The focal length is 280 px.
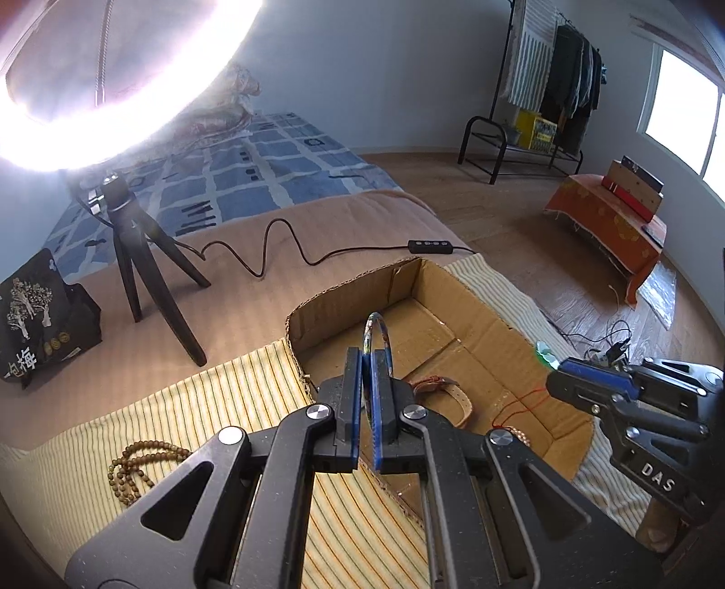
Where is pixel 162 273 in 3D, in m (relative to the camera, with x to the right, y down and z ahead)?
(-0.295, -0.018, 0.335)

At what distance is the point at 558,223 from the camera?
1318 mm

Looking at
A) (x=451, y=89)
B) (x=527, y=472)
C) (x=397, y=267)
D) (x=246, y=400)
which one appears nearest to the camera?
(x=527, y=472)

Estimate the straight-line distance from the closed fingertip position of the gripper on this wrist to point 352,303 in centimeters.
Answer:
14.5

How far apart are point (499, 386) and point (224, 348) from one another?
0.296 metres

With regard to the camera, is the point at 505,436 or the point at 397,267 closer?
the point at 505,436

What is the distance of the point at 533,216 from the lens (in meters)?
1.322

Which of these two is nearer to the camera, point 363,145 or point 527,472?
point 527,472

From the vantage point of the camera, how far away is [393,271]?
0.286 m

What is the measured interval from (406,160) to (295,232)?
58.18 inches

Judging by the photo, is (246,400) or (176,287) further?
(176,287)

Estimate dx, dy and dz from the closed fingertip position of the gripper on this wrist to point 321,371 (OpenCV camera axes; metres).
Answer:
(-0.039, 0.046, 0.123)

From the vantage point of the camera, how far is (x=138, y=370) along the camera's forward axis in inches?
8.97

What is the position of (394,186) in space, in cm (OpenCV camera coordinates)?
(7.1, -22.4, 60.0)

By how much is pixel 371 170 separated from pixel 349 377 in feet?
2.109

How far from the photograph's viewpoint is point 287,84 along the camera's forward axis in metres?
1.144

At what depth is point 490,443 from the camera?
0.062 meters

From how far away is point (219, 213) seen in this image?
0.471m

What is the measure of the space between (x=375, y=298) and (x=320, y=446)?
22.8cm

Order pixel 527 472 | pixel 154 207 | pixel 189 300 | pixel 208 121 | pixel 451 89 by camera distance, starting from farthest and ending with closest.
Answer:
1. pixel 451 89
2. pixel 208 121
3. pixel 154 207
4. pixel 189 300
5. pixel 527 472

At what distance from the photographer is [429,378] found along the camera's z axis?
9.63 inches

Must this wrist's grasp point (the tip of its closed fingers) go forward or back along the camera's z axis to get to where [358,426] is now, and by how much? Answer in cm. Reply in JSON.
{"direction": "back", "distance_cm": 5.5}

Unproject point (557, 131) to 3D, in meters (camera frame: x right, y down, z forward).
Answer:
(1.592, -1.268, 1.610)

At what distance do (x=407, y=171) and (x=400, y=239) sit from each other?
4.114 feet

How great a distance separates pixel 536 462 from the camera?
5.2 cm

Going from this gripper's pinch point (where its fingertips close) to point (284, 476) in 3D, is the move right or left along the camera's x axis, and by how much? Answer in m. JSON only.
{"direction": "left", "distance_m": 0.018}

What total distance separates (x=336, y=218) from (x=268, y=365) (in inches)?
10.94
